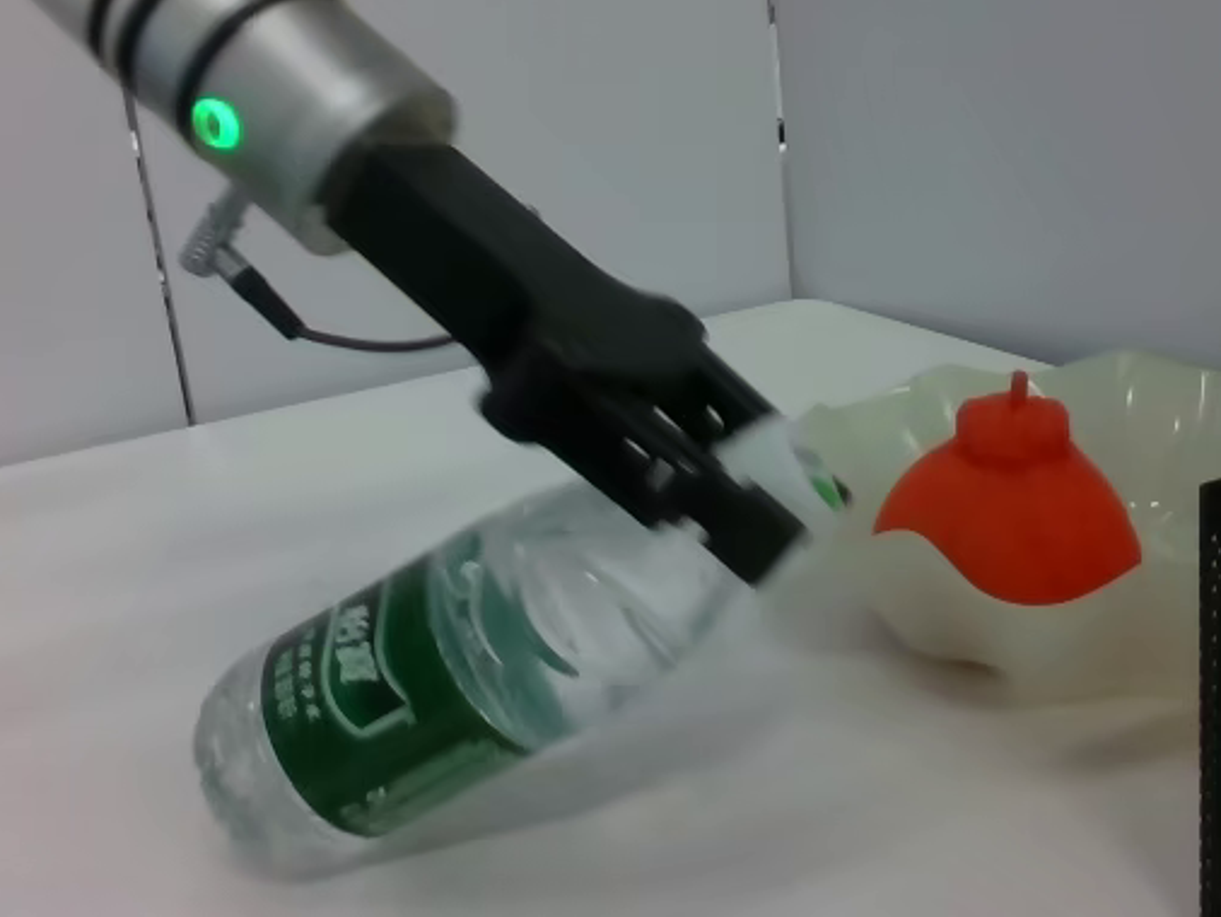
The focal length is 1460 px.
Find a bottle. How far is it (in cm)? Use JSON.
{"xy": [512, 638], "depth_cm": 34.2}
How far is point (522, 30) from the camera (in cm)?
87.1
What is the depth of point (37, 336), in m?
0.80
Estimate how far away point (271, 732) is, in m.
0.37
